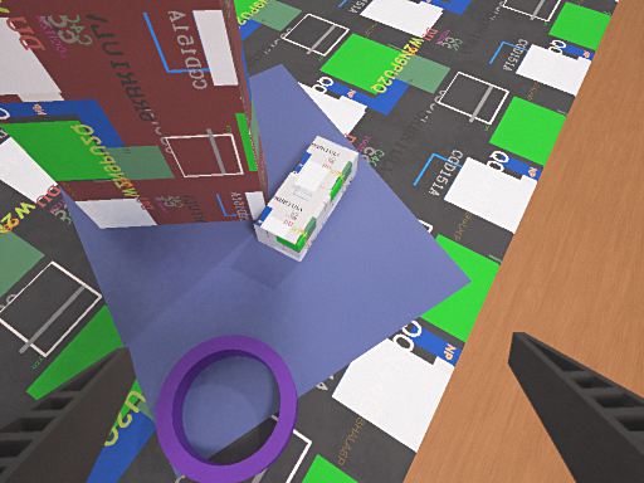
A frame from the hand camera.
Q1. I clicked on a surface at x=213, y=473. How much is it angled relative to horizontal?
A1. 0 degrees

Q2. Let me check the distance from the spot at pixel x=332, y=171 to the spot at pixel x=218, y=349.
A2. 18.1 cm

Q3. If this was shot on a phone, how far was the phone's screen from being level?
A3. 28 degrees

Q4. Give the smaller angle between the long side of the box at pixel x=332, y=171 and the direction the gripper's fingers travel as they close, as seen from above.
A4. 59 degrees

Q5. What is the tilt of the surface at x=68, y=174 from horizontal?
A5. 90 degrees

